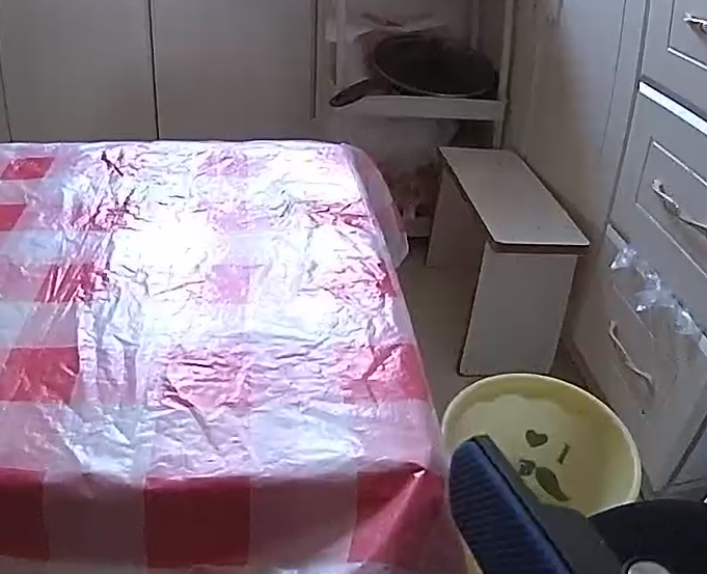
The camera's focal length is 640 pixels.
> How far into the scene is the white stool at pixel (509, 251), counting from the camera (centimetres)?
95.0cm
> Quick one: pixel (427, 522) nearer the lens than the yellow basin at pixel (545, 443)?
yes
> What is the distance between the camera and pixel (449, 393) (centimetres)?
103.2cm
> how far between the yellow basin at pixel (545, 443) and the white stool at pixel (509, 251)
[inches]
13.1in
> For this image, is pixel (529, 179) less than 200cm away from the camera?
yes
